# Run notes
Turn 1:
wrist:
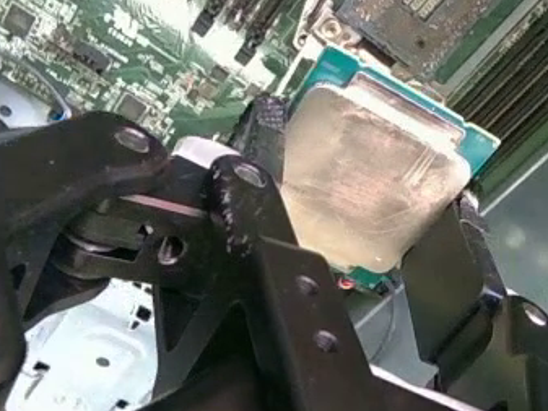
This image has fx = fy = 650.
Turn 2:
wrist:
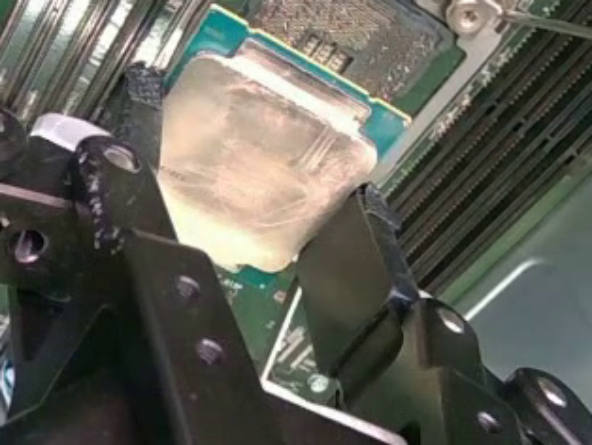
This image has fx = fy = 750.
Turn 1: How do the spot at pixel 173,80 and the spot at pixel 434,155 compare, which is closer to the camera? The spot at pixel 434,155
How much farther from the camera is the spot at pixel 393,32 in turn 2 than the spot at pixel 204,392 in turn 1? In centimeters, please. 12.6 cm
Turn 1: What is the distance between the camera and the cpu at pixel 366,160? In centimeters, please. 14.0 cm
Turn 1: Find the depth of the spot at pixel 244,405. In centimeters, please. 7.3 cm
